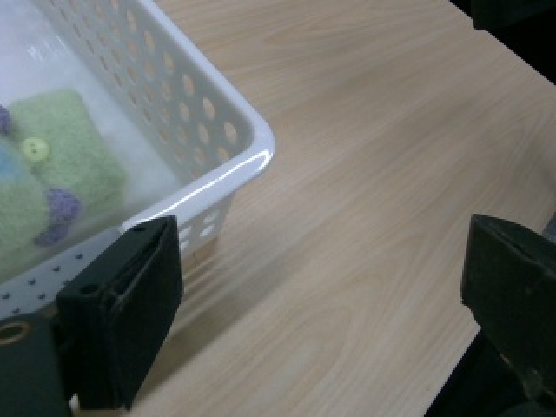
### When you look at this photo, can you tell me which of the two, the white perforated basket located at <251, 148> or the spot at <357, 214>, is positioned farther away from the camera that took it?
the spot at <357, 214>

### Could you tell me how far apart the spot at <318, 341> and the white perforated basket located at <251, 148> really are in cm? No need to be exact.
roughly 11 cm

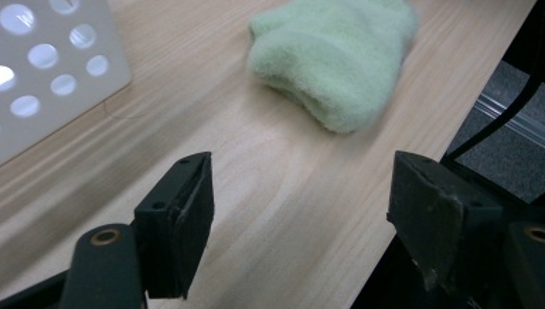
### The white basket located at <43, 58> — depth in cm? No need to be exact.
roughly 11 cm

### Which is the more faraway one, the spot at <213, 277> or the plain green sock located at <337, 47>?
the plain green sock located at <337, 47>

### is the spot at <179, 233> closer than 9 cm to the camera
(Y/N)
Y

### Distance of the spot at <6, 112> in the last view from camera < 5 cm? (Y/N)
N

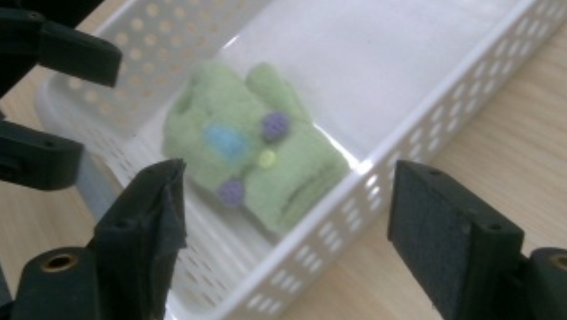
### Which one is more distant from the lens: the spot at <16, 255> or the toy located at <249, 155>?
the spot at <16, 255>

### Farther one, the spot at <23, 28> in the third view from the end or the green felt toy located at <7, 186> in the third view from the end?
the spot at <23, 28> in the third view from the end

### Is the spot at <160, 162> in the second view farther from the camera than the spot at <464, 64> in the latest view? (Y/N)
N

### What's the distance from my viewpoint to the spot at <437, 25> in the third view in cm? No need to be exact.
roughly 27 cm

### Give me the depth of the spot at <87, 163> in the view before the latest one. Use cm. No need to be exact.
roughly 13 cm

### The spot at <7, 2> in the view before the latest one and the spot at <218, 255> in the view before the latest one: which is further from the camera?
the spot at <218, 255> in the view before the latest one

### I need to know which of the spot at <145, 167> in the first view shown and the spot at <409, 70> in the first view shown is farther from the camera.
the spot at <409, 70> in the first view shown

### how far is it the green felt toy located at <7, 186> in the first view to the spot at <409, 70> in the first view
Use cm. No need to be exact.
roughly 32 cm

